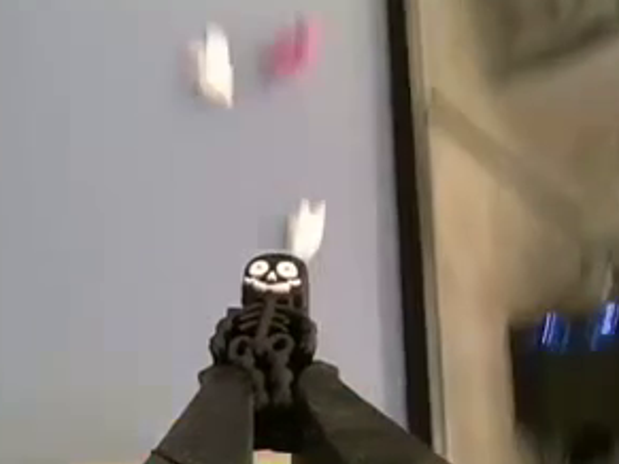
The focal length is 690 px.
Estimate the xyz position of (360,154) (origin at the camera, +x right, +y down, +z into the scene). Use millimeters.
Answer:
(32, -51, 481)

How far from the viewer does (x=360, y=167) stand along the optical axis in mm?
477

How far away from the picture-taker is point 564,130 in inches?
138.64

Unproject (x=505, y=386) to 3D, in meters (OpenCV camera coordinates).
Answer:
(0.754, 0.610, 2.817)

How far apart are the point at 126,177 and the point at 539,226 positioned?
3416mm

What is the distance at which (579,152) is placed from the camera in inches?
141.04

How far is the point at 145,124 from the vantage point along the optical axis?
1.048 feet

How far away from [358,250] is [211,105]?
141 millimetres

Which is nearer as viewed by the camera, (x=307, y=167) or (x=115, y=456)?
(x=115, y=456)

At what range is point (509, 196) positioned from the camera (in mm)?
3328

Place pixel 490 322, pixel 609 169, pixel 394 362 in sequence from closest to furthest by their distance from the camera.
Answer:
pixel 394 362 < pixel 490 322 < pixel 609 169

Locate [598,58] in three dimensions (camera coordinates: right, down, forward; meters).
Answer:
(1.223, -0.736, 3.266)

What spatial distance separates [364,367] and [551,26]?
10.414 feet

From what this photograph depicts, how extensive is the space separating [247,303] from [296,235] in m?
0.28

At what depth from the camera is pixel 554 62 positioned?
332.8 centimetres

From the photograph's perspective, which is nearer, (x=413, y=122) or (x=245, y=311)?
(x=245, y=311)

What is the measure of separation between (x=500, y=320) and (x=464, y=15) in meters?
1.43

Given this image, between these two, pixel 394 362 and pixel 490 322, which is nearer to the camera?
pixel 394 362

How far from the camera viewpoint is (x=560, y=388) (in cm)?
287.3

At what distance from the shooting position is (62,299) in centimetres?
25.7

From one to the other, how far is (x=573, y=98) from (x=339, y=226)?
3251mm

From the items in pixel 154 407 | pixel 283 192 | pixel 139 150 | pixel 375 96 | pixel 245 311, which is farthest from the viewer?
pixel 375 96

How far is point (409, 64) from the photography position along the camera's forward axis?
550 mm
